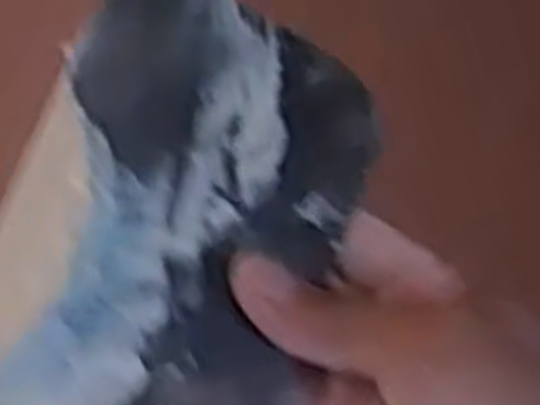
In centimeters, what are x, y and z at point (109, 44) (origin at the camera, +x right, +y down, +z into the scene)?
(-4.9, -4.8, 37.7)

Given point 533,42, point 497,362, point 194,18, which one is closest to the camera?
point 497,362

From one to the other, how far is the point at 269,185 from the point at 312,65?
0.135 feet

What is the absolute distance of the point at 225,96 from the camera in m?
0.385

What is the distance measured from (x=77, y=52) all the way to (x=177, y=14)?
0.110 ft

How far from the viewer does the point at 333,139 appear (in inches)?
15.44

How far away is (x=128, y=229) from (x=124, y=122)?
0.106 feet

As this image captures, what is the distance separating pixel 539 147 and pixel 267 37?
0.325m

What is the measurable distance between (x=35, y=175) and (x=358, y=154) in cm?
10.1

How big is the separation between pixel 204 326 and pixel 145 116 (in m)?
0.066

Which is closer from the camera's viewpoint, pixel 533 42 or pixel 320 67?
pixel 320 67

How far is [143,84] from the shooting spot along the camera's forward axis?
14.93 inches

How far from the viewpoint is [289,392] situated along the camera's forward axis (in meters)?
0.388

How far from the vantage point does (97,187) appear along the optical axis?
1.199 ft

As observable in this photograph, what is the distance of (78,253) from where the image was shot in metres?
0.364

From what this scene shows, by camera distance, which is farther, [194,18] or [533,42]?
[533,42]

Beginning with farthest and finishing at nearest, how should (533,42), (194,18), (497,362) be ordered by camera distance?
(533,42)
(194,18)
(497,362)

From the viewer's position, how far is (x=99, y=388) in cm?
37.2

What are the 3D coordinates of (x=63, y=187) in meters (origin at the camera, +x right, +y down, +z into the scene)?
(-0.060, -0.005, 0.367)

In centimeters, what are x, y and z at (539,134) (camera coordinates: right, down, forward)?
(14.9, -3.8, 67.3)

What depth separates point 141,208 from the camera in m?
0.378

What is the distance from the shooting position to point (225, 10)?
15.21 inches
